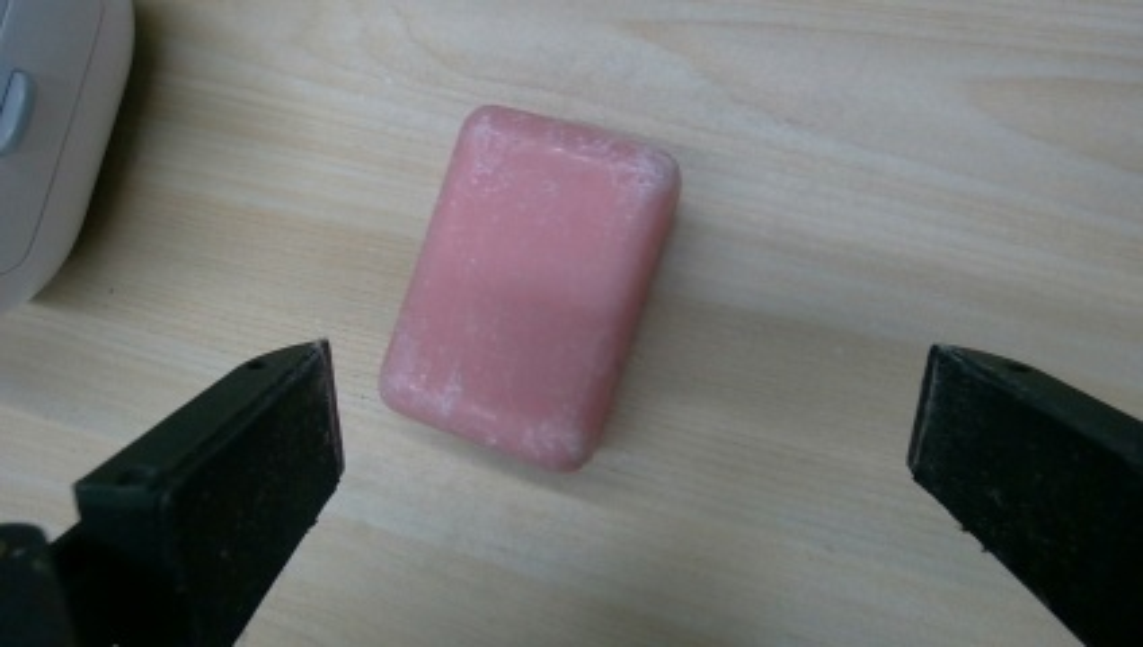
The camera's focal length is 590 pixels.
<question>What depth would a depth sensor at the camera report for the soap bar?
(1) 275 millimeters
(2) 129 millimeters
(3) 61 millimeters
(4) 584 millimeters</question>
<answer>(2)</answer>
<question>Tell me how far it is between the soap bar at column 532, row 284 and the soap dish at column 55, row 119.
(1) 1305 millimeters
(2) 596 millimeters
(3) 124 millimeters
(4) 272 millimeters</question>
<answer>(3)</answer>
<question>Verify: width of the soap bar > 100 millimeters?
(1) Yes
(2) No</question>
<answer>(2)</answer>
<question>Length of the soap bar?
(1) 74 millimeters
(2) 158 millimeters</question>
<answer>(1)</answer>
